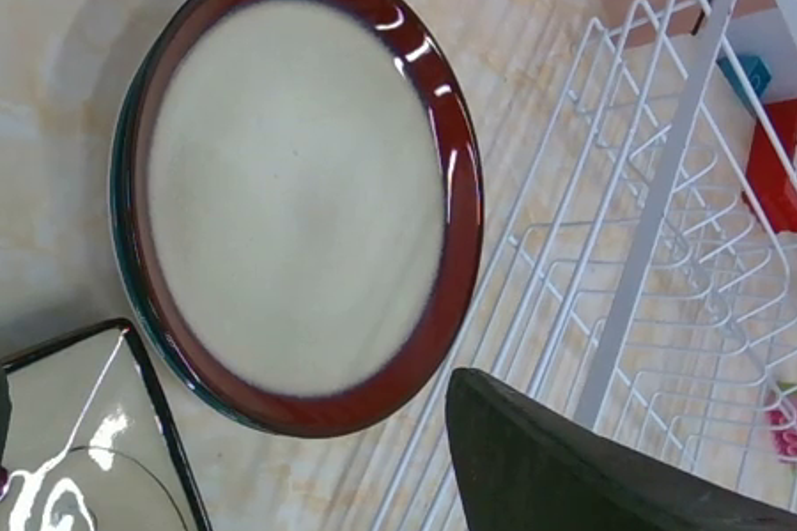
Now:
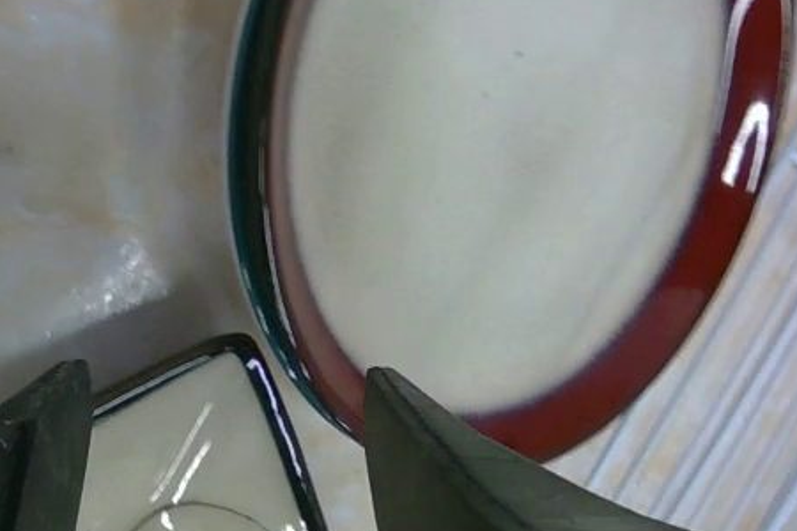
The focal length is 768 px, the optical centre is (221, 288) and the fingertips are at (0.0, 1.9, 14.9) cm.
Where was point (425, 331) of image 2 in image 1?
[255, 329]
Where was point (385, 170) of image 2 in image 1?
[215, 224]
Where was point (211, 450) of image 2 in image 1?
[104, 404]
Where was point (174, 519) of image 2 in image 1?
[79, 459]
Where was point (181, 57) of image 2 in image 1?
[82, 150]
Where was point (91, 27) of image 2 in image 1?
[25, 128]
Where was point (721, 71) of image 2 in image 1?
[441, 184]
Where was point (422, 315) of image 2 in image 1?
[251, 317]
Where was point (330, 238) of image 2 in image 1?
[180, 264]
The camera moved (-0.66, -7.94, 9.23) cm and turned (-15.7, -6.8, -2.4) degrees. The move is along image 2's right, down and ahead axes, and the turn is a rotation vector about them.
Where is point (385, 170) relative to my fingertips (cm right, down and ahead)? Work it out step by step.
Same point in image 1: (215, 224)
Lens distortion: small
Without the rotation = (215, 224) rotated by (15.7, 6.8, 2.4) degrees = (317, 2)
Shift in y = 2 - 170 = -168 px
Pixels from centre = 2 - 288 = -286 px
Depth = (focal length * move down - pixels from centre * move ahead) / shift = (768 * (-7.94) - (-286) * 9.23) / (-168) = (-6097.92 - (-2639.78)) / (-168) = -3458.14 / (-168) = 20.6 cm
Right of the camera = (x - centre x) * depth / focal length = (385 - 221) * 20.6 / 768 = 4.4 cm
Down from the camera = (y - centre y) * depth / focal length = (170 - 288) * 20.6 / 768 = -3.2 cm
From the fingertips = (right, down, depth) - fingertips = (4.4, -3.2, 20.6) - (0.0, 1.9, 14.9) = (4.4, -5.1, 5.7) cm
Between the fingers? no
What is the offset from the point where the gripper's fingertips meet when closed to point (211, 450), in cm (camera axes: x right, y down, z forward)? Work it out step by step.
Same point in image 1: (104, 404)
Lens distortion: small
Without the rotation = (104, 404) rotated by (15.7, 6.8, 2.4) degrees = (196, 189)
Shift in y = 189 - 450 = -261 px
Pixels from centre = 189 - 288 = -99 px
Depth = (focal length * move down - pixels from centre * move ahead) / shift = (768 * (-7.94) - (-99) * 9.23) / (-261) = (-6097.92 - (-913.77)) / (-261) = -5184.15 / (-261) = 19.9 cm
Right of the camera = (x - centre x) * depth / focal length = (211 - 221) * 19.9 / 768 = -0.3 cm
Down from the camera = (y - centre y) * depth / focal length = (450 - 288) * 19.9 / 768 = 4.2 cm
From the fingertips = (right, down, depth) - fingertips = (-0.3, 4.2, 19.9) - (0.0, 1.9, 14.9) = (-0.3, 2.3, 5.0) cm
Between the fingers? no
